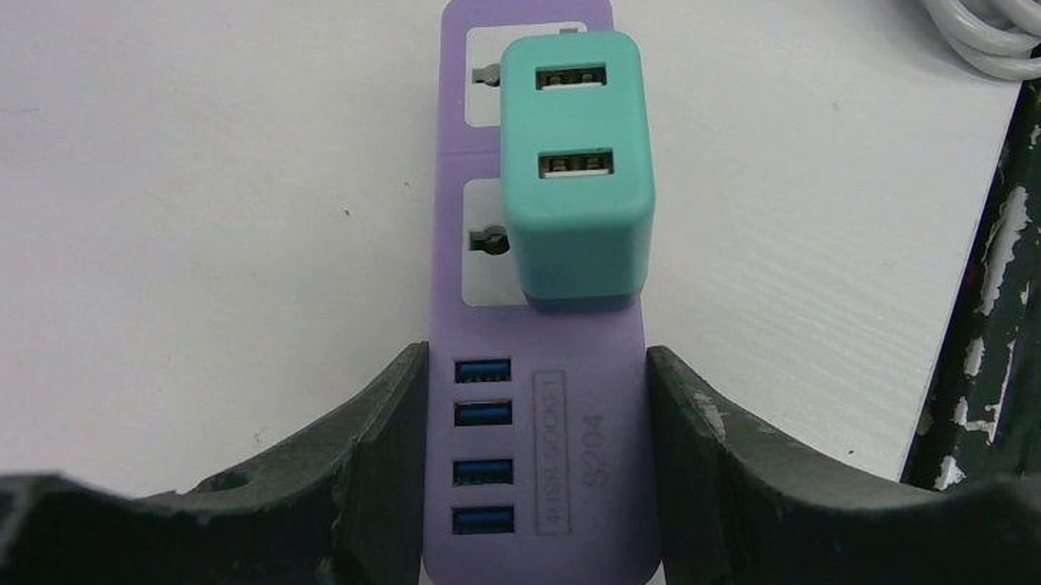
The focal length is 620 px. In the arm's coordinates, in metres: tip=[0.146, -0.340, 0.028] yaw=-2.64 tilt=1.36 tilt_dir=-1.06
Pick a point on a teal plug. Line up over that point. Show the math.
Teal plug: at (576, 130)
Going straight down, the gripper lands at: (546, 359)
Offset right in the picture ≈ 0.009 m
Offset up in the picture ≈ 0.018 m
Picture right, in the arm's axes = (cos(yaw), sin(yaw)) = (cos(-2.64), sin(-2.64)) = (-0.877, -0.481)
Picture up, in the arm's axes = (-sin(yaw), cos(yaw)) = (0.481, -0.877)
Move = offset right · picture right + offset up · picture up = 0.009 · (-0.877, -0.481) + 0.018 · (0.481, -0.877) = (0.001, -0.020) m
Target = tip + move = (0.146, -0.340) + (0.001, -0.020) = (0.147, -0.360) m
Distance to move = √(0.001² + (-0.020)²) = 0.02002 m
Lined up before the move (within 0.02 m)? 0.02002 ≥ 0.02, so no
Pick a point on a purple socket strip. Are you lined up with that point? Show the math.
Purple socket strip: at (576, 551)
Going straight down, the gripper lands at: (546, 359)
Offset right in the picture ≈ 0.006 m
Offset up in the picture ≈ -0.043 m
Picture right, in the arm's axes = (cos(yaw), sin(yaw)) = (cos(-2.64), sin(-2.64)) = (-0.877, -0.481)
Picture up, in the arm's axes = (-sin(yaw), cos(yaw)) = (0.481, -0.877)
Move = offset right · picture right + offset up · picture up = 0.006 · (-0.877, -0.481) + (-0.043) · (0.481, -0.877) = (-0.026, 0.035) m
Target = tip + move = (0.146, -0.340) + (-0.026, 0.035) = (0.120, -0.305) m
Distance to move = √((-0.026)² + 0.035²) = 0.044 m
Lined up (within 0.02 m)? 0.044 ≥ 0.02, so no
